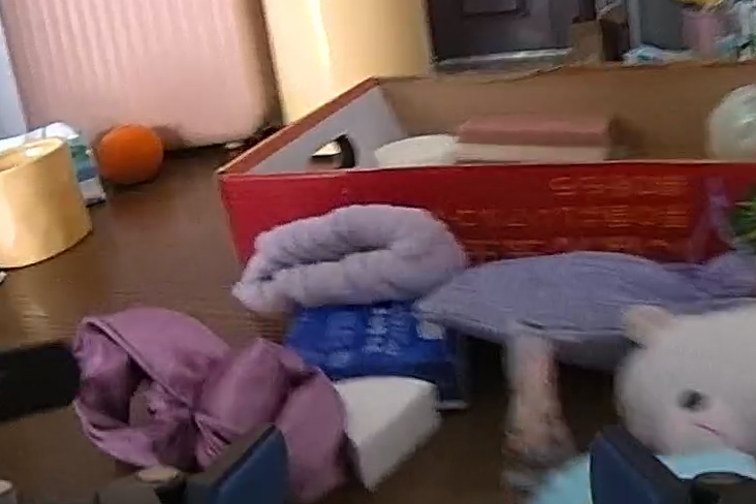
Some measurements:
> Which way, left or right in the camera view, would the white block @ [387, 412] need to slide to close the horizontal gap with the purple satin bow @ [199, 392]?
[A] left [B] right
A
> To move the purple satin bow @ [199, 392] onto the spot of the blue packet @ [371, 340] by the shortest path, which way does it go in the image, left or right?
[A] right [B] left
A
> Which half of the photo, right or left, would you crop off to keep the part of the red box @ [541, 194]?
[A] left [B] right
A
